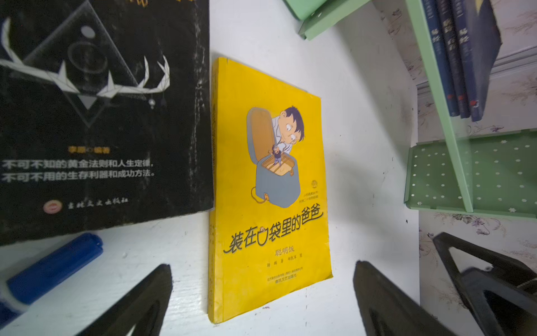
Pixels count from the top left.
The depth of the blue pen at (55, 268) is ten centimetres.
The depth of the spot at (140, 194) is twelve centimetres.
The depth of the spot at (222, 64) is seventeen centimetres.
The depth of the spot at (214, 252) is fifteen centimetres.
The depth of the spot at (275, 239) is nineteen centimetres.
The depth of the spot at (390, 100) is forty-nine centimetres.
The estimated depth of the spot at (358, 176) from the camera is thirty-four centimetres.
